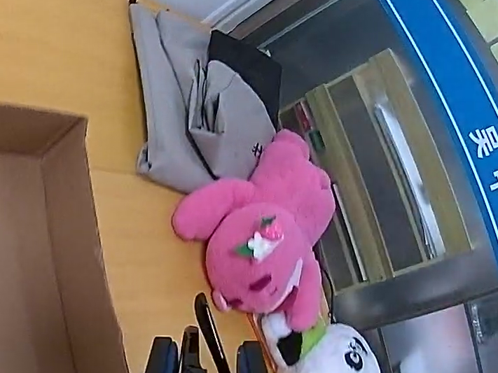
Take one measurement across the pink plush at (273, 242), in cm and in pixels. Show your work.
Actual size ≈ 22.8 cm
Edge pixels: (232, 179), (318, 313)
Size in the image = √((318 − 232)² + (313 − 179)²) = 159 px
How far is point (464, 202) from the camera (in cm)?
66.1
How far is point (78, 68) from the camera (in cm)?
53.5
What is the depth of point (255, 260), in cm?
51.0
